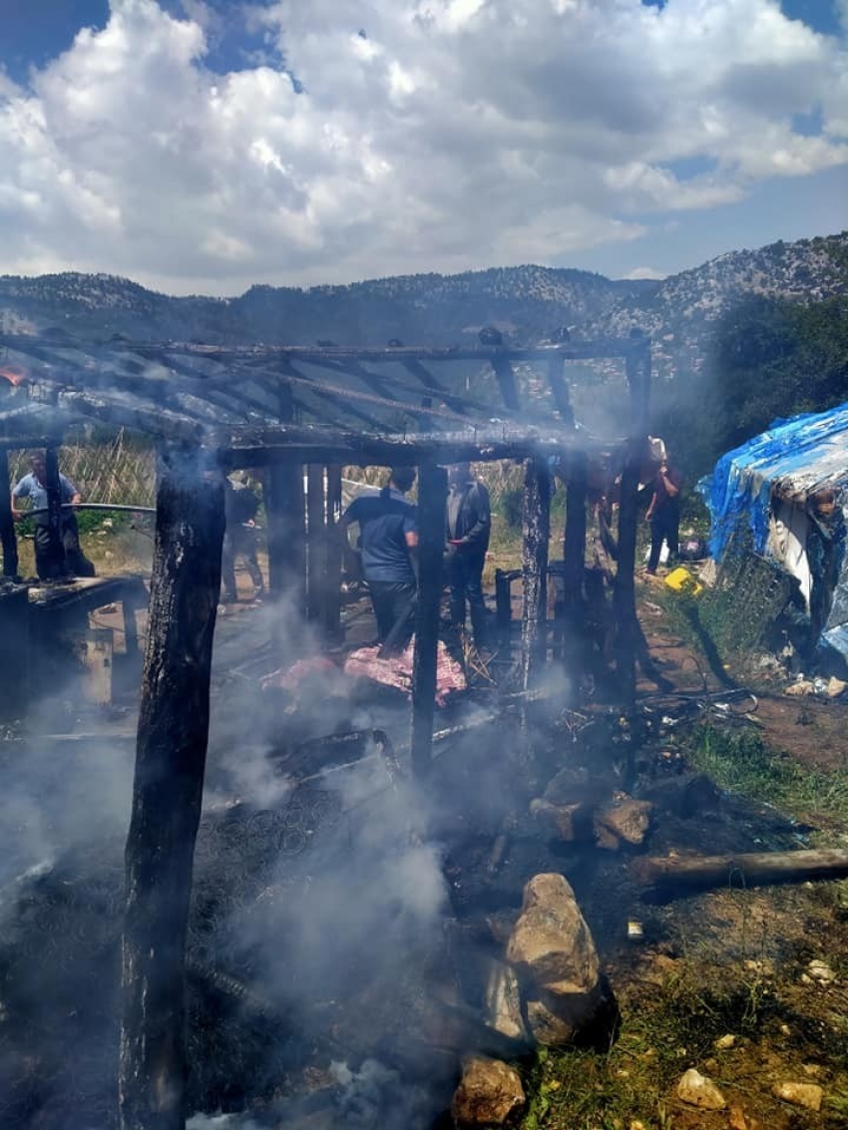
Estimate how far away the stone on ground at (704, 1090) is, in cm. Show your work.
Edges: (679, 1079), (725, 1108)
True size ≈ 27.1 cm
Apparent size = √((725 − 679)² + (1108 − 1079)²) = 54 px
Focal length ≈ 790 px
Distance = focal length × true size / apparent size = 790 × 27.1 / 54 = 396.5 cm
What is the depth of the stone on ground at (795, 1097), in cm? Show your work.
Edges: (774, 1087), (823, 1099)
True size ≈ 24.8 cm
Apparent size = √((823 − 774)² + (1099 − 1087)²) = 50 px
Distance = focal length × true size / apparent size = 790 × 24.8 / 50 = 391.8 cm
